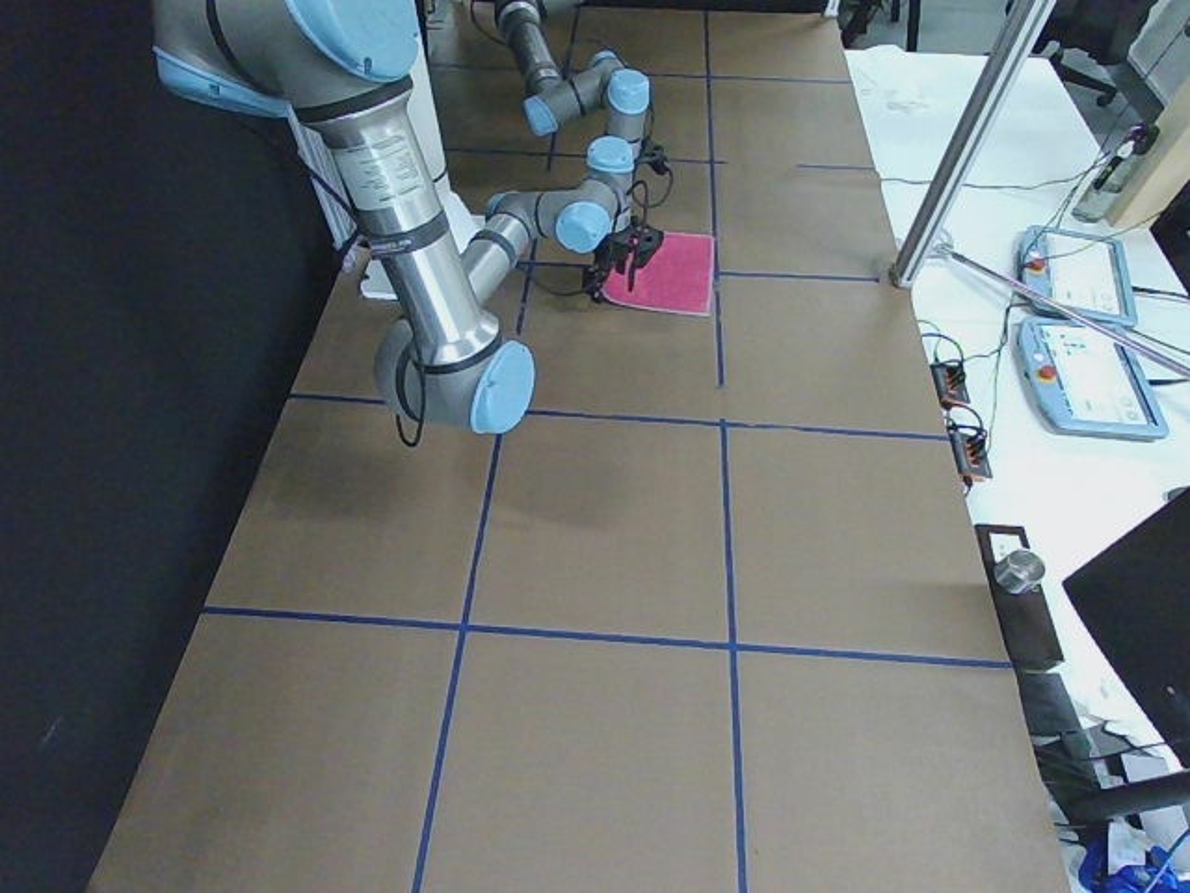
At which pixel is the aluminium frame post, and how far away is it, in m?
(1021, 28), 1.017 m
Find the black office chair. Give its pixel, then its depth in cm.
(1105, 30), 298.1 cm
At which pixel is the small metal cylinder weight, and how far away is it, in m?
(1023, 570), 1.087 m
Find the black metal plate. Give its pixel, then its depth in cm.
(1027, 622), 106.4 cm
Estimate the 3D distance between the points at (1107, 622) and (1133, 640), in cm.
4.1
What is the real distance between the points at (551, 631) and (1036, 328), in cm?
123.2
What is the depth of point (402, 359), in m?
0.87
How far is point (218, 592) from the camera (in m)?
1.05
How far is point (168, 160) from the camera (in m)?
0.98
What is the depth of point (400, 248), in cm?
71.9
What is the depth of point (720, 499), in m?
1.15
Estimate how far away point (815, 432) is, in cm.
122.3
